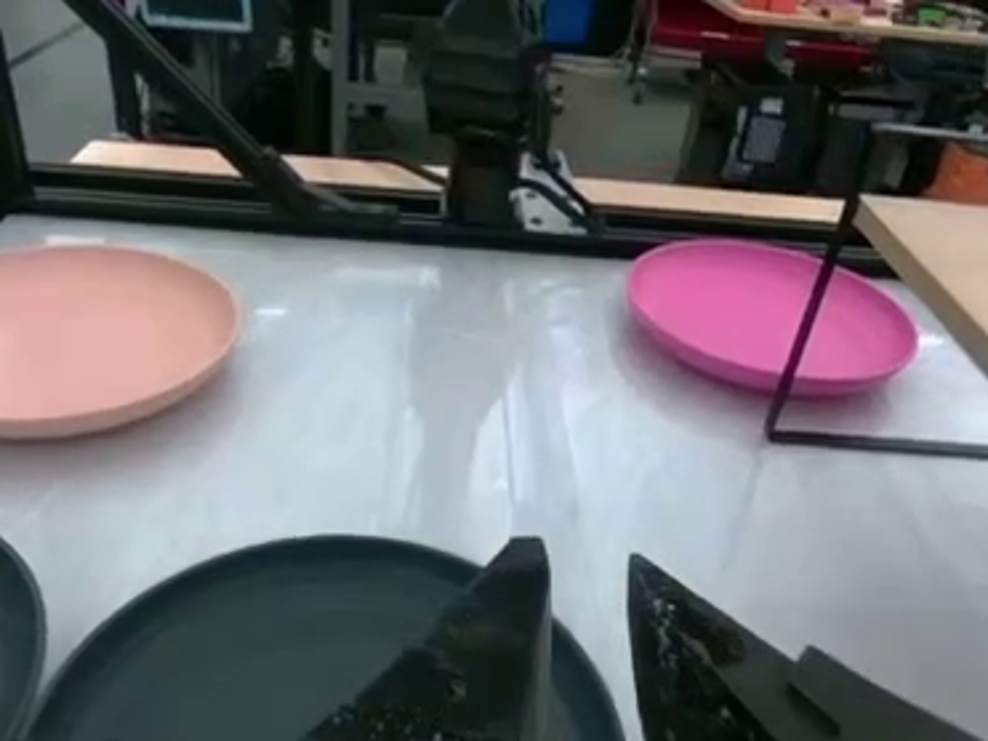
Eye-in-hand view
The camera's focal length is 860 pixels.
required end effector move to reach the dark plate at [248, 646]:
Left 10.4 centimeters, down 14.3 centimeters, forward 18.3 centimeters
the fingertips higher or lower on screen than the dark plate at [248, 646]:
Higher
